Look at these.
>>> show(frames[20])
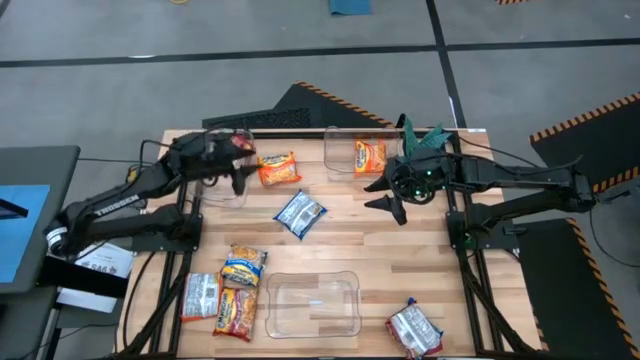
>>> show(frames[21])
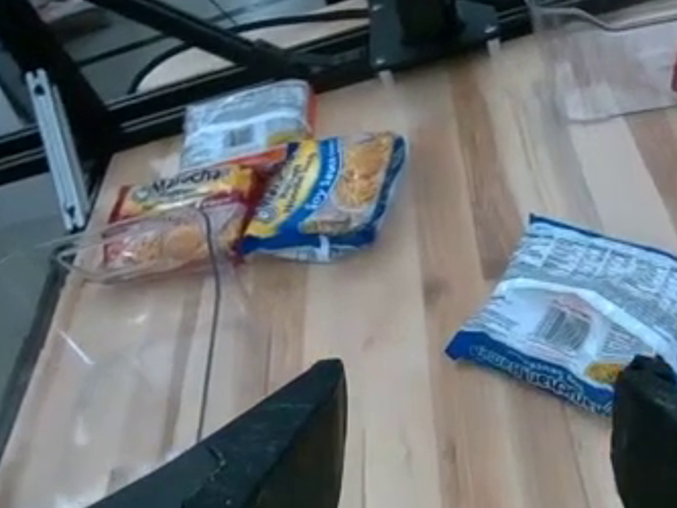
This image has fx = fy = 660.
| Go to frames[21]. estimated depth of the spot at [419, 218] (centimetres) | 51.3 |
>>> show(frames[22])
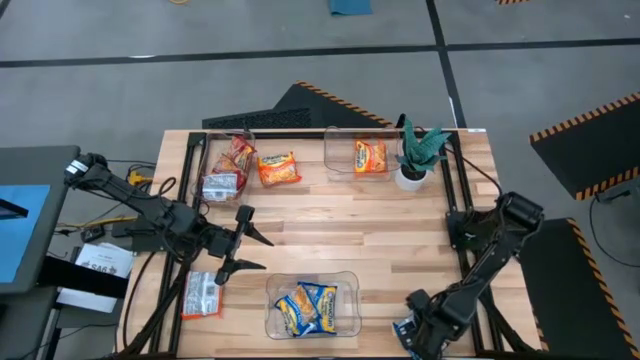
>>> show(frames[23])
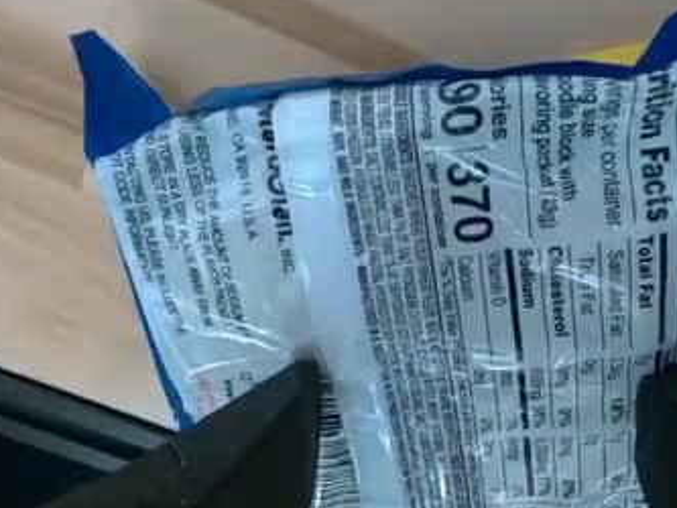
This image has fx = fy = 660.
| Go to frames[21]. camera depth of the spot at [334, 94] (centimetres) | 67.7 |
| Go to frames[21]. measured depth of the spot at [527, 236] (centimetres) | 42.0 |
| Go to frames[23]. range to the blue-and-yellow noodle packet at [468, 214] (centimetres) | 8.6 |
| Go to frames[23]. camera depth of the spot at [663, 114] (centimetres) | 7.8 |
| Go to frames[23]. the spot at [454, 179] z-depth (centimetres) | 8.5 |
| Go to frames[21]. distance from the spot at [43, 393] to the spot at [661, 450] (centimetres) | 52.9 |
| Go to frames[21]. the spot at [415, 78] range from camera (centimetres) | 64.7 |
